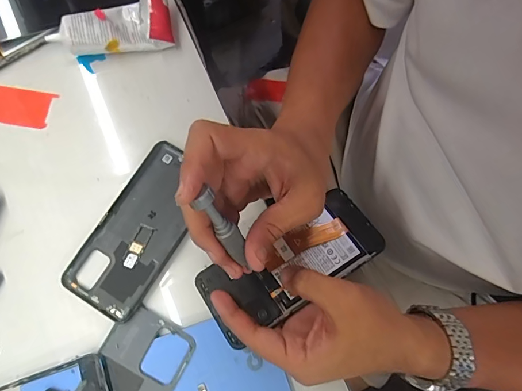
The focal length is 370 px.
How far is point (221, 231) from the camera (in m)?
0.248
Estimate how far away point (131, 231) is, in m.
0.350
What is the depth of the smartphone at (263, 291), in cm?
32.5
